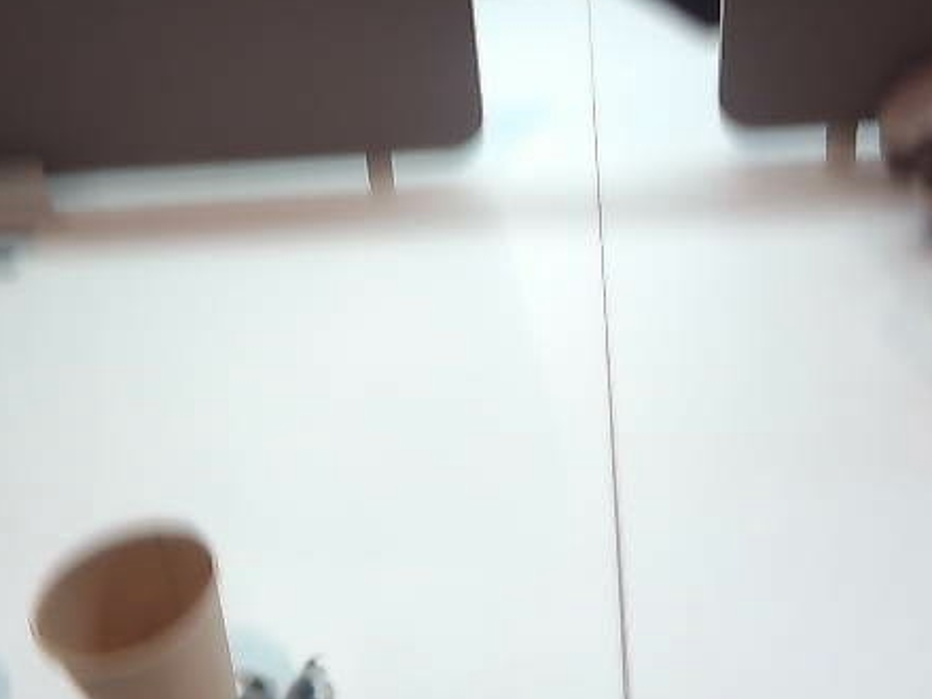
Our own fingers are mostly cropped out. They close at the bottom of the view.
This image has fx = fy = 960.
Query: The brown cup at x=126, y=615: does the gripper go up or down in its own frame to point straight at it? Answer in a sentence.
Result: In the end effector's frame, the vertical direction toward the brown cup at x=126, y=615 is down.
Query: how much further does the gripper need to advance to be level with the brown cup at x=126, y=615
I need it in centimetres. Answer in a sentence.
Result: The forward distance from the fingertips along the approach axis to the brown cup at x=126, y=615 is 24 cm.
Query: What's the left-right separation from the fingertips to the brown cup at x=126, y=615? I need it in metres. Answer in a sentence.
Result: To be in line with the brown cup at x=126, y=615, the fingertips should slide 0.11 m left.
